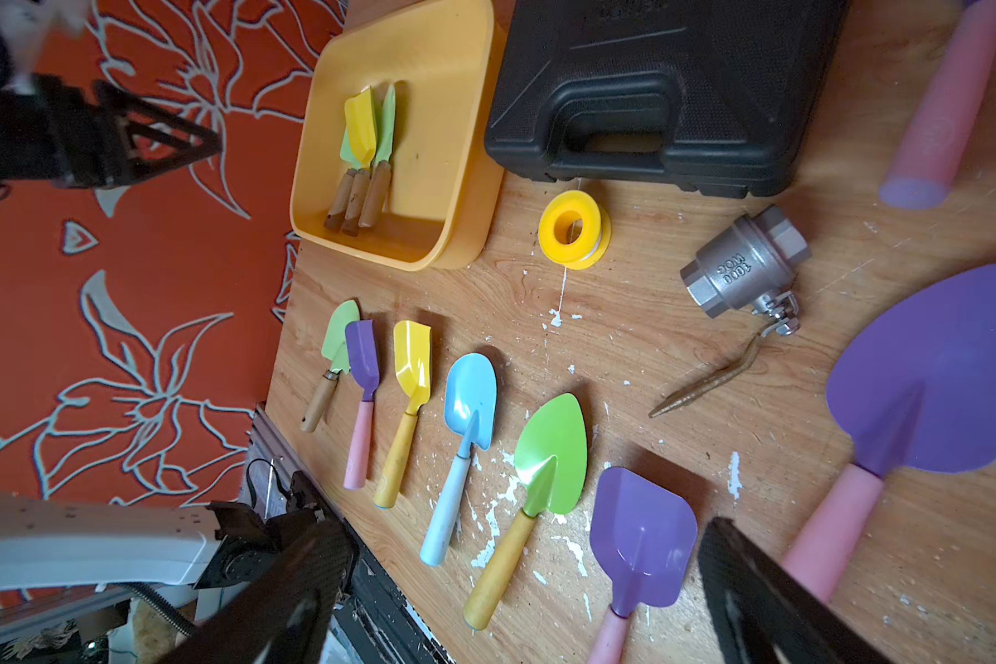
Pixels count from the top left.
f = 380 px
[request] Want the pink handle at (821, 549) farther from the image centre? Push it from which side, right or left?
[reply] left
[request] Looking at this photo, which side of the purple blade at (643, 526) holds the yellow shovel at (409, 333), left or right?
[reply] left
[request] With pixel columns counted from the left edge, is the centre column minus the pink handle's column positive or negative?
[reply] negative
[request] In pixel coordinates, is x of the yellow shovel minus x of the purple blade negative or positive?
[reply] negative
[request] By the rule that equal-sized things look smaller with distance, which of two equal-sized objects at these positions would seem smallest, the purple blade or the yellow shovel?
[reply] the yellow shovel
